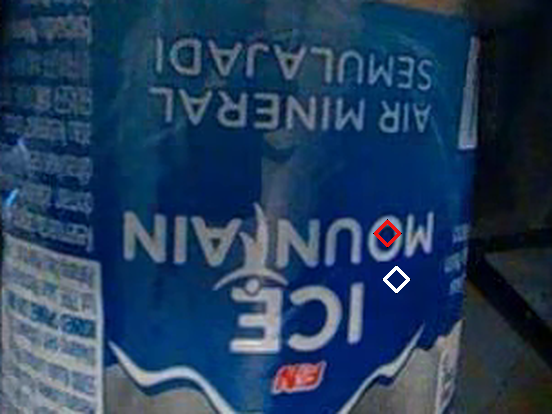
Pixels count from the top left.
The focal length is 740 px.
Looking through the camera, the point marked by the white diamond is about 3 inches away.
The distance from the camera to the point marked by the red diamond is 3 inches.
